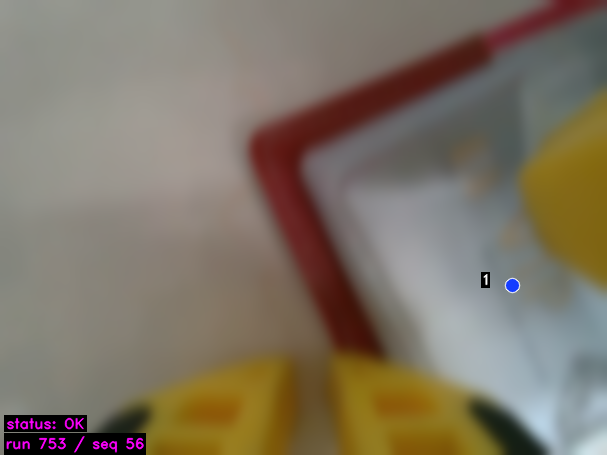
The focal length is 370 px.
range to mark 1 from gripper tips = 5.2 centimetres
